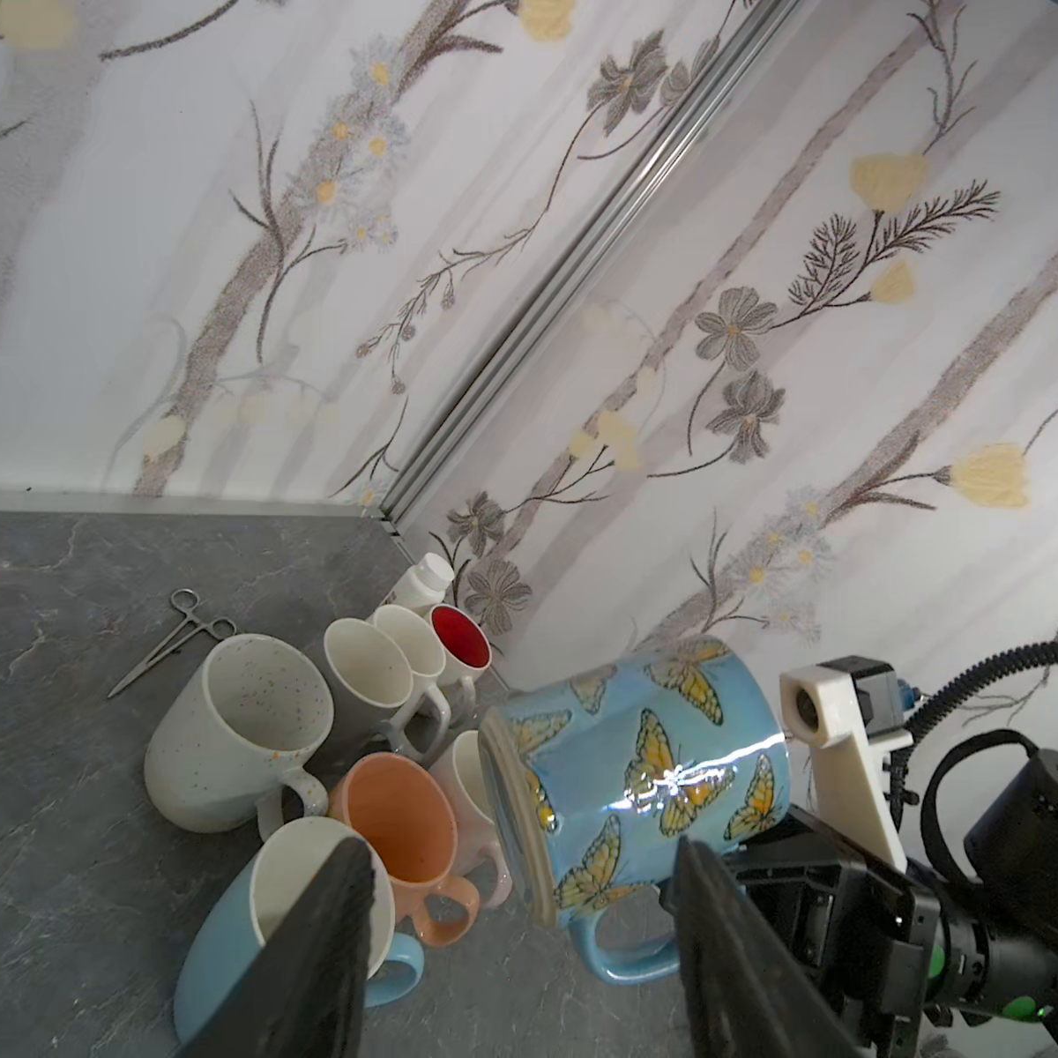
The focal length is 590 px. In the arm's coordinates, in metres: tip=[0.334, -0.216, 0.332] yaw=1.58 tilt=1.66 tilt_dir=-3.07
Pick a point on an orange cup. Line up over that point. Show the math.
Orange cup: pixel (397, 826)
Going straight down, the gripper lands: below the picture
Gap right in the picture ≈ 0.090 m
Gap up in the picture ≈ 0.248 m
Picture right, in the arm's axes = (cos(yaw), sin(yaw)) = (cos(1.58), sin(1.58)) = (-0.009, 1.000)
Picture up, in the arm's axes = (-sin(yaw), cos(yaw)) = (-1.000, -0.009)
Move = gap right * picture right + gap up * picture up = 0.090 * (-0.009, 1.000) + 0.248 * (-1.000, -0.009) = (-0.249, 0.088) m
Goal = tip + move = (0.334, -0.216) + (-0.249, 0.088) = (0.085, -0.128) m
Distance to move = sqrt((-0.249)^2 + 0.088^2) = 0.264 m
Already lined up (within 0.02 m)? 0.264 >= 0.02, so no
